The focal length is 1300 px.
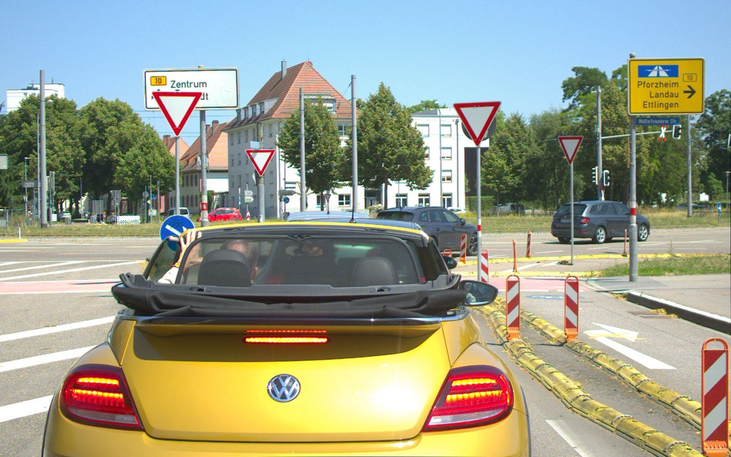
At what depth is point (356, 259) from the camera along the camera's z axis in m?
5.75

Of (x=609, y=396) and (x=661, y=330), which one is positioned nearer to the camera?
(x=609, y=396)

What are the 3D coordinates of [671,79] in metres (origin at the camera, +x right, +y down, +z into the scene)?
(6.05, -2.81, 25.58)

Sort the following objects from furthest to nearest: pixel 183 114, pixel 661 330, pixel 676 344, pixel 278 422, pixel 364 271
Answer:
pixel 183 114, pixel 661 330, pixel 676 344, pixel 364 271, pixel 278 422

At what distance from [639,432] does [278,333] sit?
4.65m

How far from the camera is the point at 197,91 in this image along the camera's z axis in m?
25.4

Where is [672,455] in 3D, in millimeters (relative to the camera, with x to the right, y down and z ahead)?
(1874, 1393, 7908)

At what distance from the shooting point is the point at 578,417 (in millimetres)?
9565

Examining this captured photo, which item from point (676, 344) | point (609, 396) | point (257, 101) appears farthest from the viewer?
point (257, 101)

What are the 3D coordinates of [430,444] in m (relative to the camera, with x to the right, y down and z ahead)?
(0.23, 0.74, 4.39)

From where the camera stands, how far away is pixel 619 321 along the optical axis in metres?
17.8

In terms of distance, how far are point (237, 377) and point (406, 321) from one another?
71 centimetres

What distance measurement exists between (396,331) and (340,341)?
351 mm

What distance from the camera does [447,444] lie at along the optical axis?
4.55 m

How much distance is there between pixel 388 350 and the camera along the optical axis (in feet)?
15.1

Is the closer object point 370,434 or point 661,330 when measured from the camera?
point 370,434

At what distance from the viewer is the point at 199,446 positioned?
14.2 feet

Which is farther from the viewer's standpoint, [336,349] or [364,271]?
[364,271]

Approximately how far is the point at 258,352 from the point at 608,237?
131ft

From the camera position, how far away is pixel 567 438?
299 inches

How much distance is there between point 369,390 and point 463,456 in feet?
1.27

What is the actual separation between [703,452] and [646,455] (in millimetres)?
463

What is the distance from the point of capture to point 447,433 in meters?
4.51
